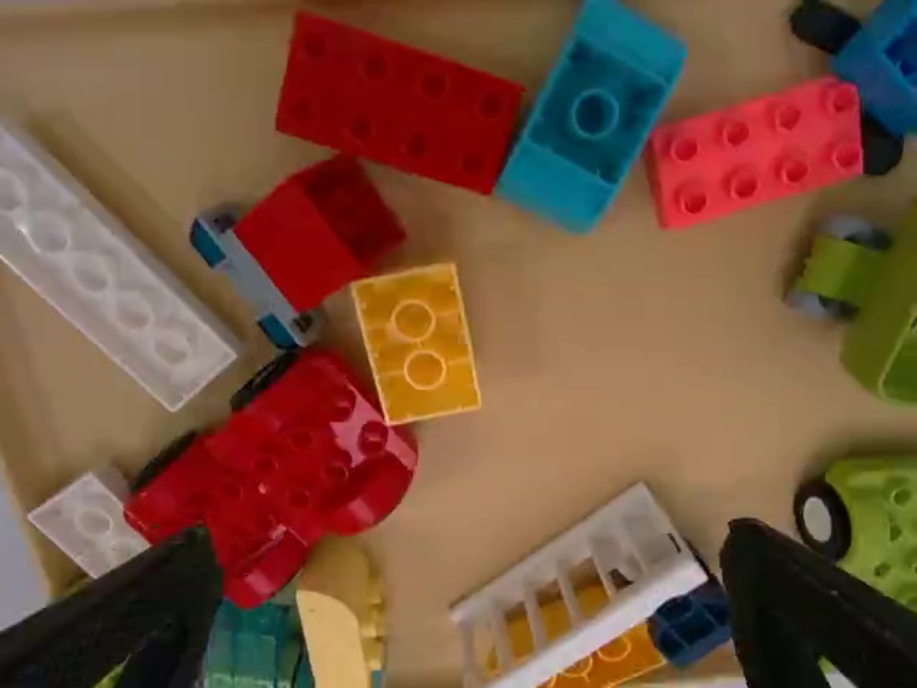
Identify whether the yellow block @ (417, 346) is left or right of the gripper in the image.
Left.
Identify whether the orange block @ (609, 658) is left or right of the gripper in the image.
Right.
how far forward must the claw go to be level with the yellow block @ (417, 346)
Around 91 mm.
Operator here: in the gripper camera, should I jog up or down to aim at the orange block @ (609, 658)?
Down.
